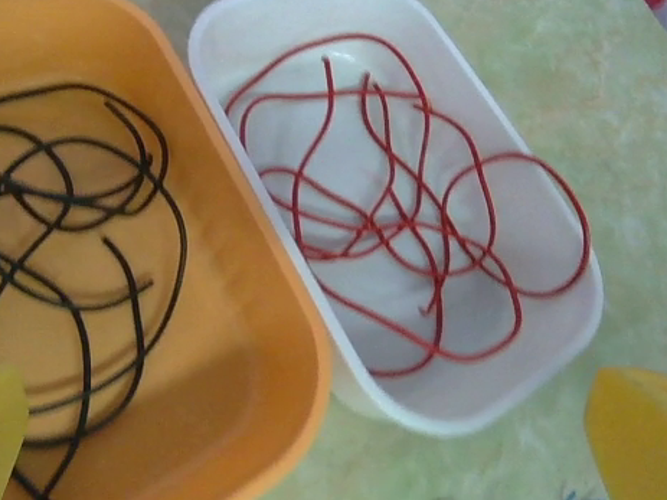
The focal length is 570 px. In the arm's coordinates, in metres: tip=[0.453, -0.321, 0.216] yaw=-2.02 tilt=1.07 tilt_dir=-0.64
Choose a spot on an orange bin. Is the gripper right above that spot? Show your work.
Orange bin: at (222, 414)
Where the gripper would land: (164, 448)
Error right in the picture: about 0.024 m
Error up in the picture: about 0.016 m
Picture right, in the arm's axes = (cos(yaw), sin(yaw)) = (cos(-2.02), sin(-2.02)) = (-0.434, -0.901)
Picture up, in the arm's axes = (-sin(yaw), cos(yaw)) = (0.901, -0.434)
Move = error right * picture right + error up * picture up = 0.024 * (-0.434, -0.901) + 0.016 * (0.901, -0.434) = (0.004, -0.029) m
New position = tip + move = (0.453, -0.321) + (0.004, -0.029) = (0.457, -0.350) m
Length of the move = sqrt(0.004^2 + (-0.029)^2) = 0.029 m
Lined up (within 0.02 m)? 0.029 >= 0.02, so no
